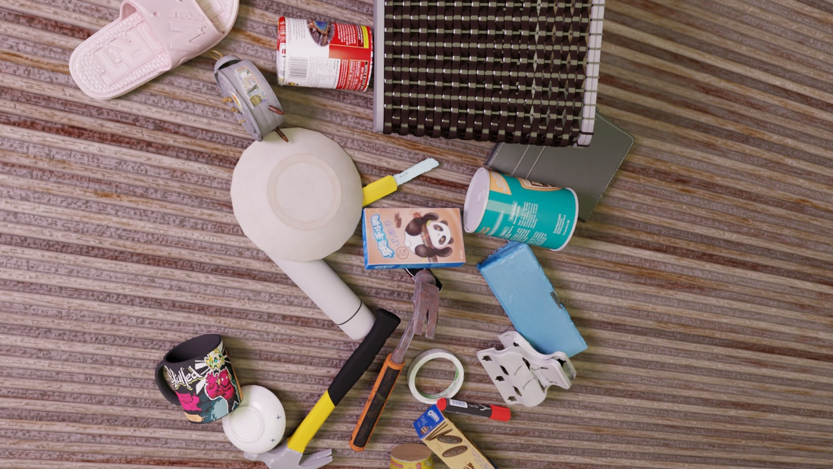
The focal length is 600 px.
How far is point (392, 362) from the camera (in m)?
0.89
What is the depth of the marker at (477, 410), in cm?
101.3
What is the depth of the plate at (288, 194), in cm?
82.8
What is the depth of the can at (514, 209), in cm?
90.8
